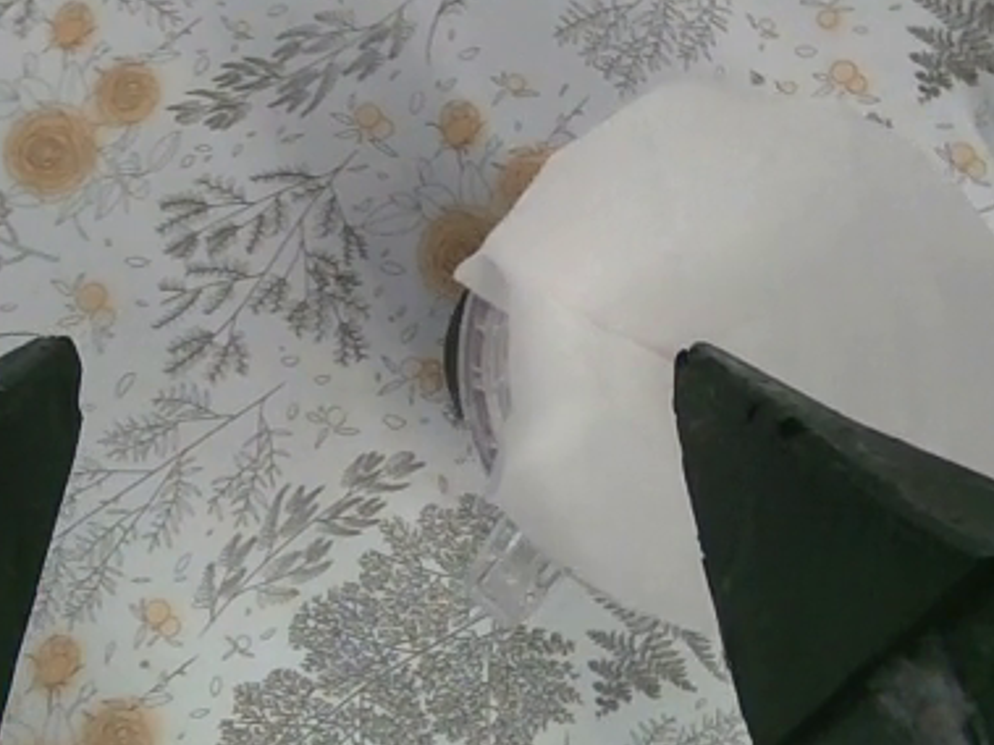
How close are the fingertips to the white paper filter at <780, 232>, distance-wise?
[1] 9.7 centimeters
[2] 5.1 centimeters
1
